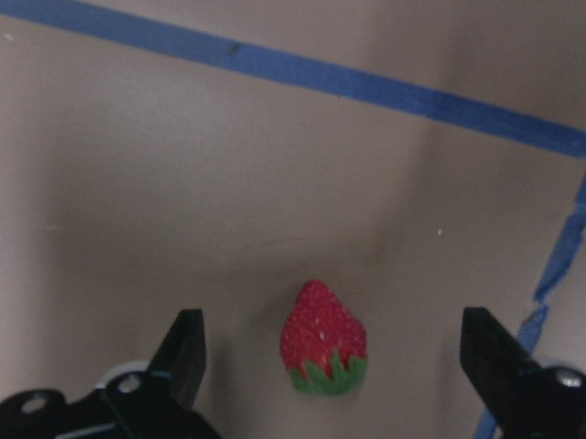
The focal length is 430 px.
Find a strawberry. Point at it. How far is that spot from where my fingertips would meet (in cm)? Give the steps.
Where the fingertips would meet: pixel (331, 321), depth ≈ 15.9 cm
Strawberry: pixel (322, 336), depth ≈ 14.7 cm
Forward = object depth - fingertip depth = 14.7 - 15.9 = -1.2 cm
Right of the fingertips ≈ -0.4 cm
Down from the fingertips ≈ 0.2 cm
Straight-line distance = √(forward² + right² + down²) = √((-1.2)² + (-0.4)² + 0.2²) = 1.3 cm
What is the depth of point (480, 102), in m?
0.149
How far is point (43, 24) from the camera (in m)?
0.138
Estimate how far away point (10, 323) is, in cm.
16.6
